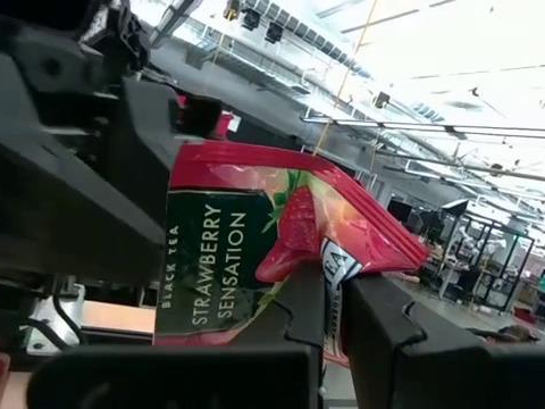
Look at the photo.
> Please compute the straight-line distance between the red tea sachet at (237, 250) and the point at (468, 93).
around 192.4 inches
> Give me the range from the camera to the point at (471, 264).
around 190.4 inches
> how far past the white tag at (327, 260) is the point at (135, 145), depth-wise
around 1.6 inches
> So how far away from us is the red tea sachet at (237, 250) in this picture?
around 3.9 inches
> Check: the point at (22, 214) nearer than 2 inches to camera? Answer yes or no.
no
